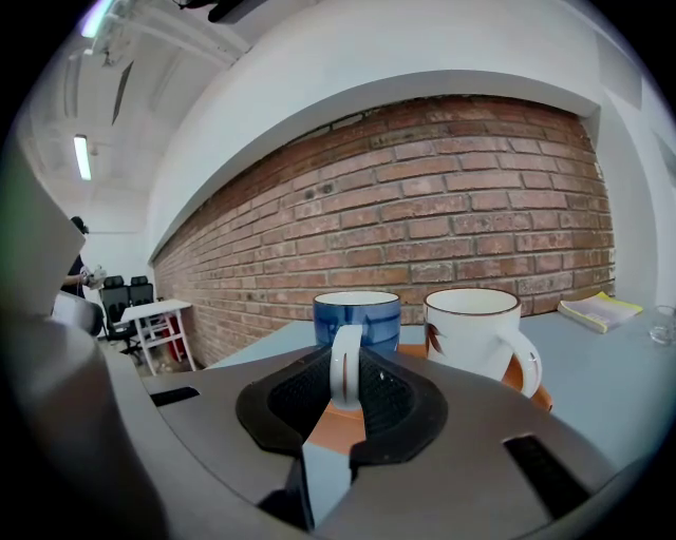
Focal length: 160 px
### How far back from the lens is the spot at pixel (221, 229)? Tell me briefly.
The spot at pixel (221, 229) sits about 74.7 cm away.

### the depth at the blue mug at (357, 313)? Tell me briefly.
It's roughly 11.1 cm from the lens.

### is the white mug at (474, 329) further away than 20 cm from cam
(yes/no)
no

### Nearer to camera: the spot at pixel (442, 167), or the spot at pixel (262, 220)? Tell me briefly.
It's the spot at pixel (442, 167).

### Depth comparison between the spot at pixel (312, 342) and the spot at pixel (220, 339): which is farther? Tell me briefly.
The spot at pixel (220, 339), I'd say.

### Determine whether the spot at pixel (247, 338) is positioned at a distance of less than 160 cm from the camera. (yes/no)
yes

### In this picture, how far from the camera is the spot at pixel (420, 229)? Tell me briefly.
I'd estimate 38.2 cm.

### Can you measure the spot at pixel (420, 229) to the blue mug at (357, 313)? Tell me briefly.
Looks like 35.9 cm.

